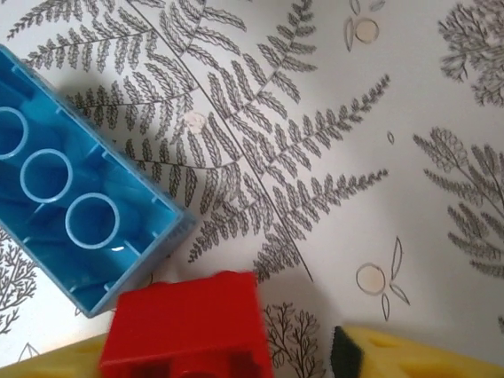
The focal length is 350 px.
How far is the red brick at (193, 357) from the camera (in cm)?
6.7
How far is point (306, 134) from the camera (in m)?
0.101
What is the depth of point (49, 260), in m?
0.079
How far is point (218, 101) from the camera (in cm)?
10.4
